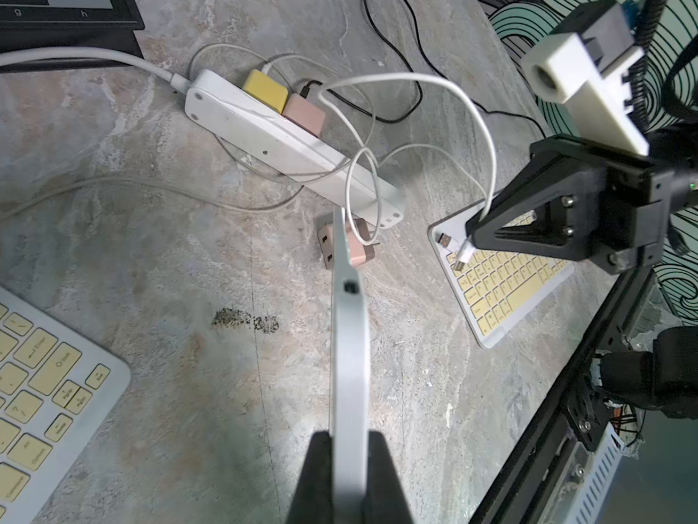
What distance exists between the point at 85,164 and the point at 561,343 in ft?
1.896

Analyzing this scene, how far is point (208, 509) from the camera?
266 millimetres

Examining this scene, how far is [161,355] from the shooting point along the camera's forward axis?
27.6cm

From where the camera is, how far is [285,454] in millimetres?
298

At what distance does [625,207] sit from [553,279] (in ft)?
1.040

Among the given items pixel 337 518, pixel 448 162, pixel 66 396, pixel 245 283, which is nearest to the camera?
pixel 337 518

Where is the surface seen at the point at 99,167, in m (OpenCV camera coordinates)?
(-0.204, -0.072, 0.287)

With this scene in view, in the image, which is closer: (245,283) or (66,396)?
(66,396)

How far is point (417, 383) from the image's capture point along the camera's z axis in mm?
375

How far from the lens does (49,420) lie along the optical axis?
23.6 centimetres

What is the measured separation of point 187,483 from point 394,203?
27.9 cm

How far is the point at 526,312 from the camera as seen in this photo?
0.478 m

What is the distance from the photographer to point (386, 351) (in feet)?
1.202

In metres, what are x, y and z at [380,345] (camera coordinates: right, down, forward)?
(0.031, 0.078, 0.364)

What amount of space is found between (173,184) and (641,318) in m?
0.715

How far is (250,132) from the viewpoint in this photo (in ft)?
1.045

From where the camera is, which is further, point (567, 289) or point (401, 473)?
point (567, 289)
